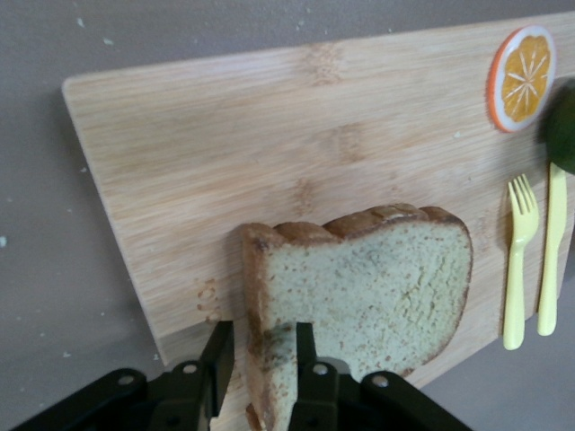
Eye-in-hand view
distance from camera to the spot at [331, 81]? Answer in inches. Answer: 6.0 inches
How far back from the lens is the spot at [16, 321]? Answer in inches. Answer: 5.4 inches
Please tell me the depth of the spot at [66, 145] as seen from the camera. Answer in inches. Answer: 5.0 inches
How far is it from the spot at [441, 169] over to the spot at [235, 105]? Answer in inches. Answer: 5.0 inches
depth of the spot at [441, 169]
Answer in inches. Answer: 7.9 inches
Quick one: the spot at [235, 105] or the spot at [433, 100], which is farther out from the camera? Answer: The spot at [433, 100]
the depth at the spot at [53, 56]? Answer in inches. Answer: 4.7 inches
